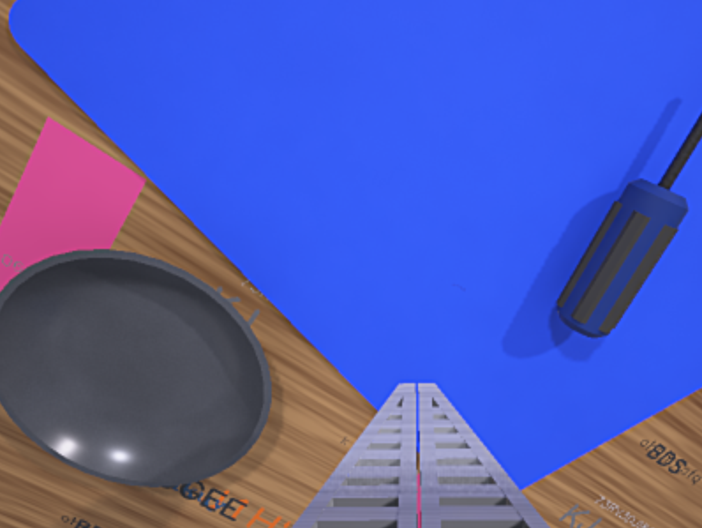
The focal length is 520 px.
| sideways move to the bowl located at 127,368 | 11.8 cm to the left |
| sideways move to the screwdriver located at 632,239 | 7.2 cm to the right |
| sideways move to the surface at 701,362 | 12.3 cm to the right |
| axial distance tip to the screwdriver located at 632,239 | 5.5 cm |
